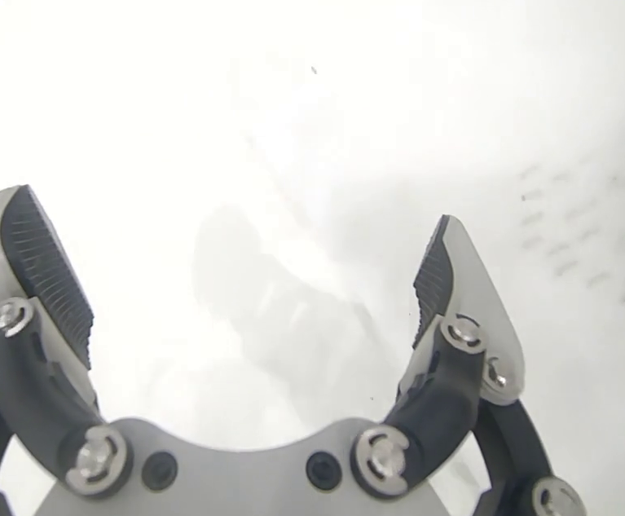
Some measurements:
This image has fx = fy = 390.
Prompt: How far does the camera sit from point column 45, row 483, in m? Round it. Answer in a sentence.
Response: Point column 45, row 483 appears at a camera distance of 0.23 metres.

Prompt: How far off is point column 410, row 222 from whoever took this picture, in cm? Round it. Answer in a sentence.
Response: Point column 410, row 222 is at a depth of 17 centimetres.

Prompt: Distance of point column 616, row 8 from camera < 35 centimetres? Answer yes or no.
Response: yes

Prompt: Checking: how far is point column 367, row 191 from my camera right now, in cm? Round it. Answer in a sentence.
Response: In this image, the depth of point column 367, row 191 is roughly 18 centimetres.

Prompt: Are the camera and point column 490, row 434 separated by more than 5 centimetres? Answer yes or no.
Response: yes

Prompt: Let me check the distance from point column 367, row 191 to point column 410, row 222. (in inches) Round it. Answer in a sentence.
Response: Measured in 3D, the distance from point column 367, row 191 to point column 410, row 222 is 1 inch.

